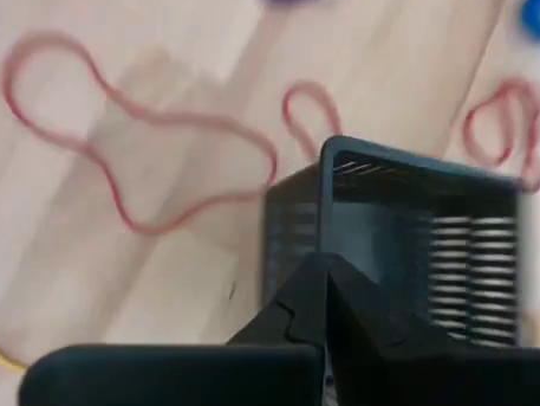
- Which one is less deep in the scene, the surface at (64,66) or the surface at (507,75)?
- the surface at (64,66)
- Please report the distance between the lens and the surface at (435,77).
- 23.9 centimeters
- Give the depth of the surface at (310,83) relative to the camera.
- 21.9 centimeters
- Given the surface at (373,212) and the surface at (300,358), return the one closer to the camera.
- the surface at (300,358)
- What is the distance between the camera and the surface at (429,227)?
- 20.2 centimeters
- How far off is the surface at (64,66) from the surface at (300,358)?
- 20.2 centimeters
